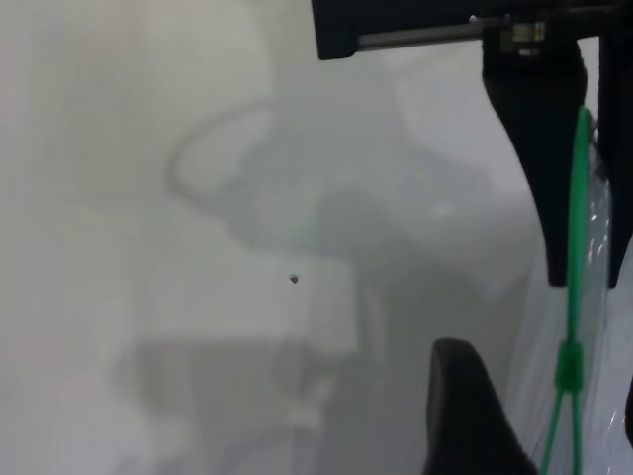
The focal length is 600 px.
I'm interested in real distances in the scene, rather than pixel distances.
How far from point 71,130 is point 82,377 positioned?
13.0cm

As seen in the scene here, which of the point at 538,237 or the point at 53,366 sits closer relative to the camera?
the point at 53,366

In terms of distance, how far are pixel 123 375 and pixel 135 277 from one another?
4.9cm

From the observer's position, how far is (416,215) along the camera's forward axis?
1.140ft

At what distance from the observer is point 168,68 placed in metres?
0.343

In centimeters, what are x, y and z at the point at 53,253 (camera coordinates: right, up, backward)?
(-13.7, -0.5, -31.0)

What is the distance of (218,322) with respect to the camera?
0.317 meters

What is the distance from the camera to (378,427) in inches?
12.44

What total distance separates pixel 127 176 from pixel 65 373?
0.105 metres

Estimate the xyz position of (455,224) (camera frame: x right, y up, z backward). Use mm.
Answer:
(77, 12, -351)

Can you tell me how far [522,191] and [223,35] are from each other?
0.652ft

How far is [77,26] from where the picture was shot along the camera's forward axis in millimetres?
340

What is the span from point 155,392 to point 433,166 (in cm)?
19.8

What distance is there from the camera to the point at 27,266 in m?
0.306

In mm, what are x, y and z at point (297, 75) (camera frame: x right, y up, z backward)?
(-15, 99, -356)

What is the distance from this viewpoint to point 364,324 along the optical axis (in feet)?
1.079

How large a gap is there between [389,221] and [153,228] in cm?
12.9

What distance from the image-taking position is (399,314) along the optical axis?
0.333 meters

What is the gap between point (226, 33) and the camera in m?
0.354
